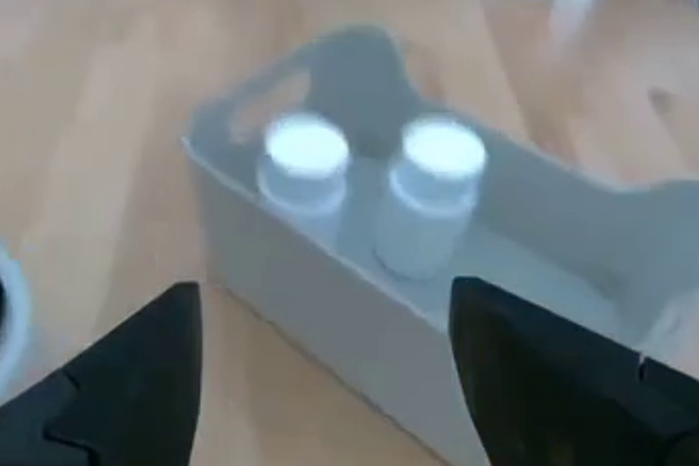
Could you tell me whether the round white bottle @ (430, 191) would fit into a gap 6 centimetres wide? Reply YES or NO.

YES

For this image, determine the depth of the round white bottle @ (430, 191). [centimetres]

28.8 centimetres

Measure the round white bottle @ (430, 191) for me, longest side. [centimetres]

7.8 centimetres

